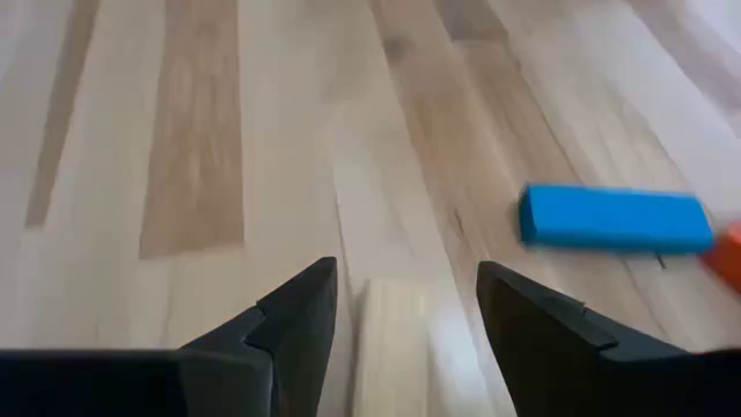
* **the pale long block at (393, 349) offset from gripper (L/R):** 0.4 cm to the left
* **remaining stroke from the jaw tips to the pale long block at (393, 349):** 2.3 cm
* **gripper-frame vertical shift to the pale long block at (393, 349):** 4.6 cm down
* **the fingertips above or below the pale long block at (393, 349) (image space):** above
